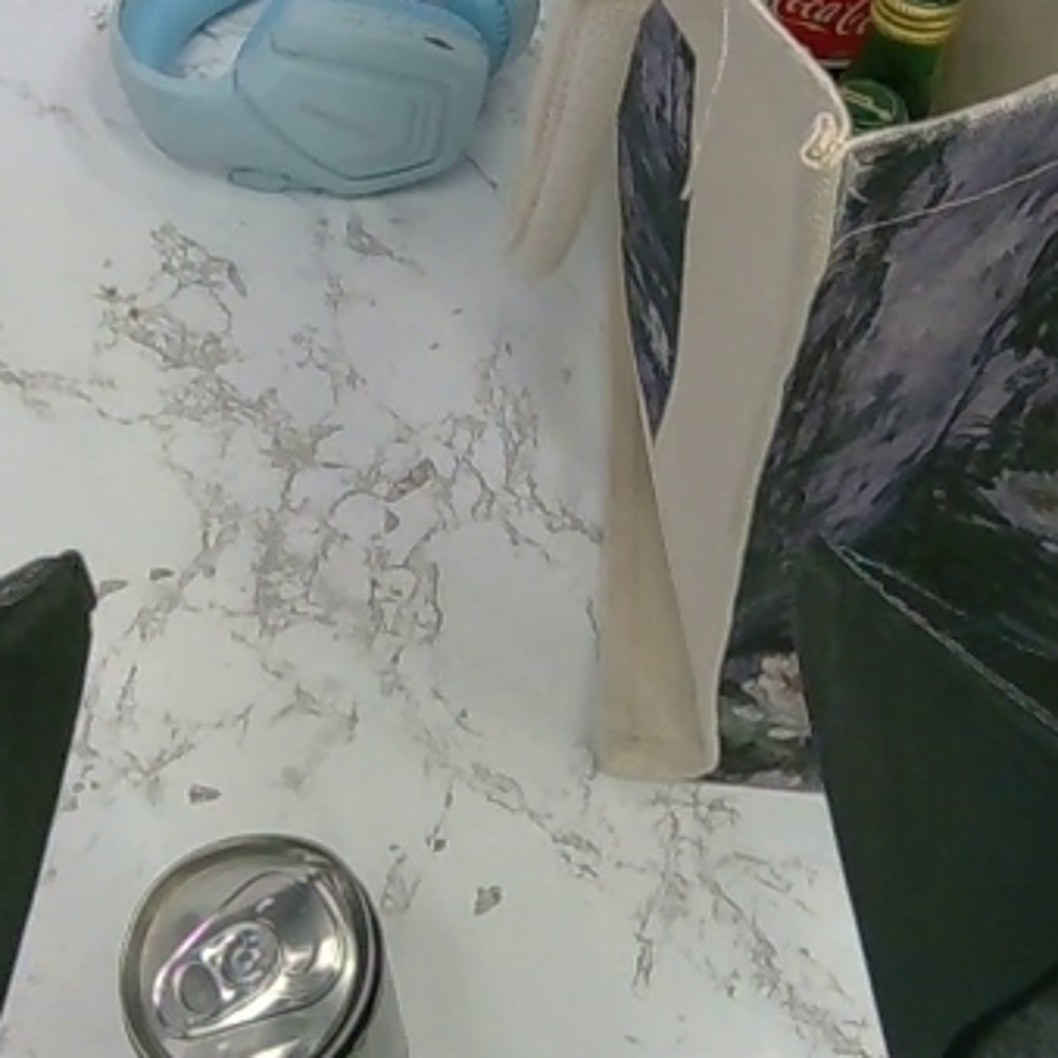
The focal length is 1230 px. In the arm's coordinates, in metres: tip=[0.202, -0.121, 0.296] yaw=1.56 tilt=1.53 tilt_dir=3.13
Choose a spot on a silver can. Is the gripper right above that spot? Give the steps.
Silver can: pixel (251, 987)
Spot straight below the gripper: (433, 1049)
Offset right in the image ≈ -0.039 m
Offset up in the image ≈ -0.014 m (measured parallel to the ground, though from here the point appears above the landing spot)
Image right, in the arm's axes = (cos(yaw), sin(yaw)) = (cos(1.56), sin(1.56)) = (0.011, 1.000)
Image up, in the arm's axes = (-sin(yaw), cos(yaw)) = (-1.000, 0.011)
Move = offset right · image right + offset up · image up = -0.039 · (0.011, 1.000) + (-0.014) · (-1.000, 0.011) = (0.014, -0.039) m
Target = tip + move = (0.202, -0.121) + (0.014, -0.039) = (0.216, -0.160) m
Distance to move = √(0.014² + (-0.039)²) = 0.041 m
Lined up (within 0.02 m)? 0.041 ≥ 0.02, so no
